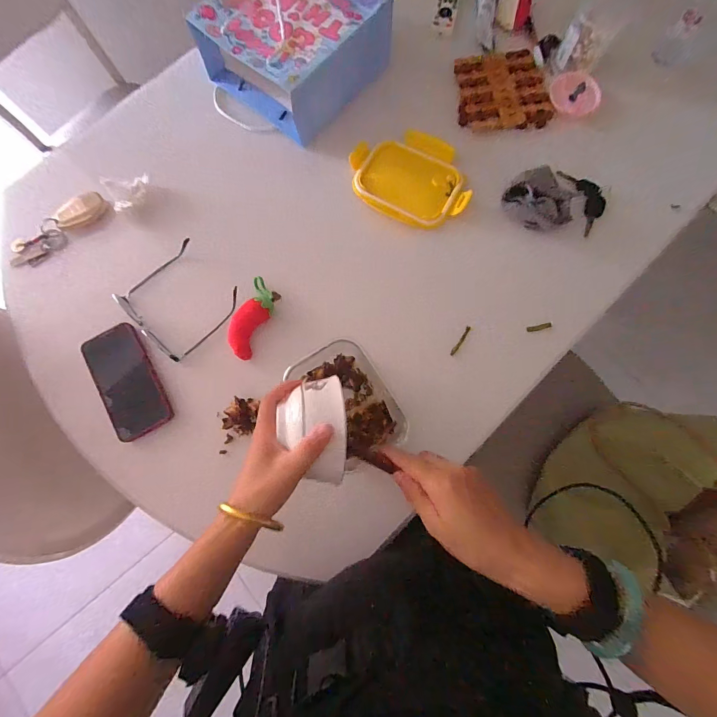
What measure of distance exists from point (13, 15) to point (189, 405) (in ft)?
3.59

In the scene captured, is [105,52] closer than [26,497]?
No

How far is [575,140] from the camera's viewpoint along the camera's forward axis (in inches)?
23.33

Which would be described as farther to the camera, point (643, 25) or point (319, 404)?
point (643, 25)

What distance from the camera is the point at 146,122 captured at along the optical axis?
608mm

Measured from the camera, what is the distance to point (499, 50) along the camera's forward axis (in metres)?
0.62

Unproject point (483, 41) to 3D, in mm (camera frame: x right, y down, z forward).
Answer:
(229, -578, 631)

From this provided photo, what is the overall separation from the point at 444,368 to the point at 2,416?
2.215 ft

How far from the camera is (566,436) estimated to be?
750 mm

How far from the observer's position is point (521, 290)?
1.821 feet

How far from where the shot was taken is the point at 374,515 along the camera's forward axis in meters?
0.61

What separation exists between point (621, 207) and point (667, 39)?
39.7cm

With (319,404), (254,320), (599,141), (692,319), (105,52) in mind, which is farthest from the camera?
(105,52)

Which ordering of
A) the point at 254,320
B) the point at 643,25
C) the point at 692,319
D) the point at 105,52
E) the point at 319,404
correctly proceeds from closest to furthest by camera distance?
the point at 319,404, the point at 254,320, the point at 643,25, the point at 692,319, the point at 105,52

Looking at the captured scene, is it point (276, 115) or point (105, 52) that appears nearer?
point (276, 115)

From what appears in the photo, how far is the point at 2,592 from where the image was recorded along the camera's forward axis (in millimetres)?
1183

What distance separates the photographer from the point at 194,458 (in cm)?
49.2

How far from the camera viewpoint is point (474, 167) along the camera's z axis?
582 mm

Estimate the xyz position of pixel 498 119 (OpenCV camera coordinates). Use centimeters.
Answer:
(24.2, -41.3, 59.9)

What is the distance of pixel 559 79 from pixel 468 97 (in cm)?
16.9

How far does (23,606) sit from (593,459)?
184.6 cm

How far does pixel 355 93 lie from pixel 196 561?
0.73 meters

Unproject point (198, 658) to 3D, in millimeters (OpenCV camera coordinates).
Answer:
(-120, 226, 260)
